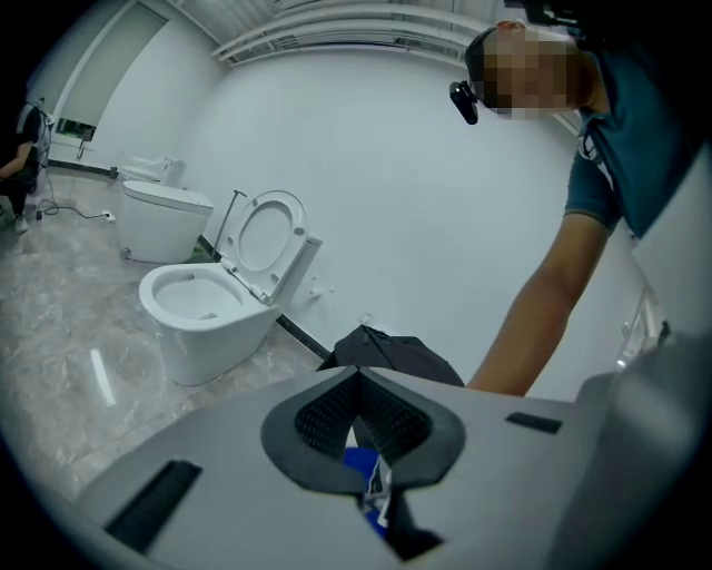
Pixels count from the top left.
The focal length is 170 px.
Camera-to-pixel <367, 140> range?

35.7 inches

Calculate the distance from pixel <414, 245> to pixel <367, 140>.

30.0 inches

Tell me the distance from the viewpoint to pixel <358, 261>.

39.1 inches

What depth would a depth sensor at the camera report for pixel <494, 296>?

31.7 inches

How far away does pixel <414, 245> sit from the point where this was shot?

35.5 inches

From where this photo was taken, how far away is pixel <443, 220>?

33.5 inches

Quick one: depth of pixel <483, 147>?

28.7 inches

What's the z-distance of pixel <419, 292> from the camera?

36.1 inches

